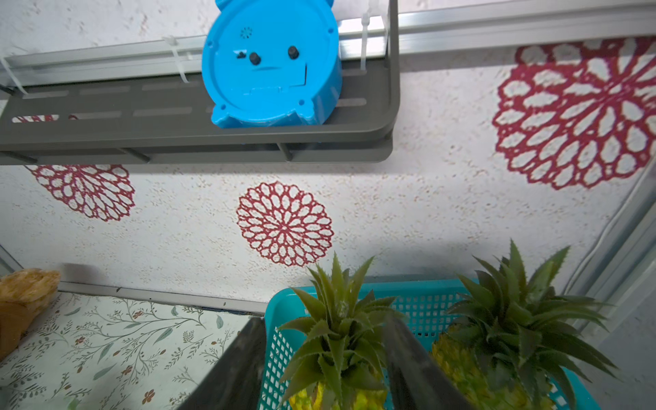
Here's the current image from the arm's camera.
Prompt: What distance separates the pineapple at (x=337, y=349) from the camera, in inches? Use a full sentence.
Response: The distance from the camera to the pineapple at (x=337, y=349) is 6.9 in.

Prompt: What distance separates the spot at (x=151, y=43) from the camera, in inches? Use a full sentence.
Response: The distance from the camera to the spot at (x=151, y=43) is 9.7 in.

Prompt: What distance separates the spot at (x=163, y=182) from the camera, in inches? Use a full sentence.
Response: The distance from the camera to the spot at (x=163, y=182) is 15.3 in.

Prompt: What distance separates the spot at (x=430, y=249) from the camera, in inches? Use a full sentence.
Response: The distance from the camera to the spot at (x=430, y=249) is 14.6 in.

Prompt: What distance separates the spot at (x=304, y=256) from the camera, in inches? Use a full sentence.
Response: The distance from the camera to the spot at (x=304, y=256) is 16.8 in.

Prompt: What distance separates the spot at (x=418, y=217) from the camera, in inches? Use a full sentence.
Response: The distance from the camera to the spot at (x=418, y=217) is 13.5 in.

